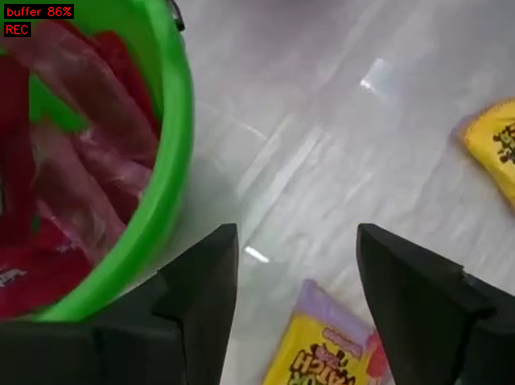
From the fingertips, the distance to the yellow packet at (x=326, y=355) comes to 0.127 metres.
